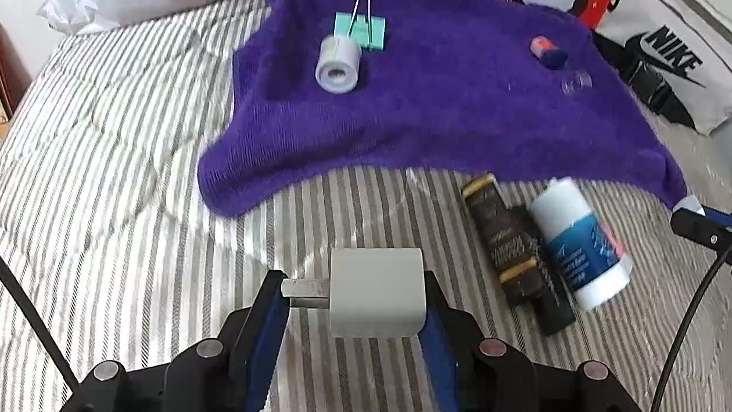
**Question:** If the arm reached for the image centre instead of the white-blue bottle @ (582, 245), which way would it need to shift to reach the white-blue bottle @ (582, 245), left or right?
**Answer:** right

**Question:** To touch the white plug charger, would the camera have to travel farther than the white tape roll is from it?
**Answer:** no

**Question:** Suppose the white tape roll and the red-blue eraser swapped positions. From the camera's view, which side of the white tape roll would the red-blue eraser sit on, left or right?
**Answer:** left

**Question:** With a gradient filter shading the lower part of the frame, which of the green binder clip or the white-blue bottle @ (582, 245) receives heavier shading?
**Answer:** the white-blue bottle

**Question:** A shout from the camera bounces off each object. Which of the dark tube or the red-blue eraser sends its echo back slower?
**Answer:** the red-blue eraser

**Question:** When the dark tube is pulled away from the green binder clip, which side of the dark tube goes first, left or right?
**Answer:** right

